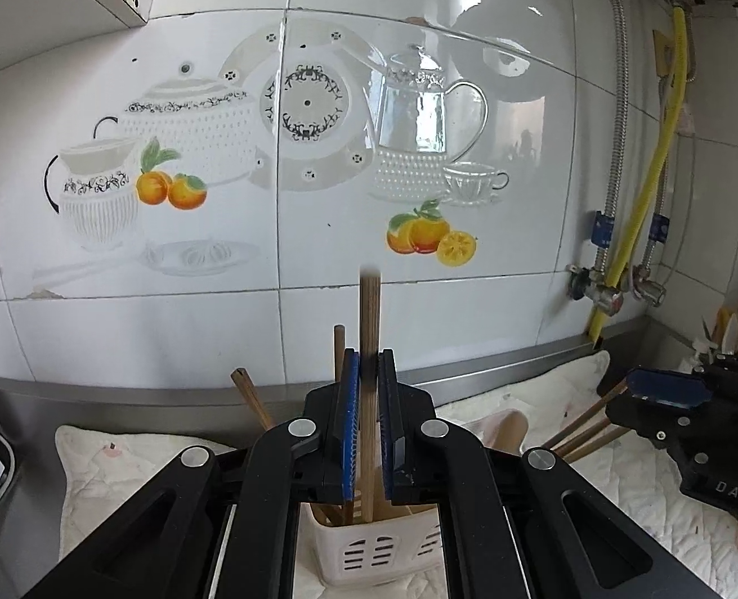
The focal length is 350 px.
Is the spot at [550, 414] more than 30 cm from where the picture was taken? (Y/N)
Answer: Y
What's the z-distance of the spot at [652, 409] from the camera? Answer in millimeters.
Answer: Around 128 mm.
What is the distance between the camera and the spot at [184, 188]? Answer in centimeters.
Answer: Roughly 24.8 cm from the viewpoint.
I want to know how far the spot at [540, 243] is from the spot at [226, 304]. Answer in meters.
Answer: Looks like 0.350 m.
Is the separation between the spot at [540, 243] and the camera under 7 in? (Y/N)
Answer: N
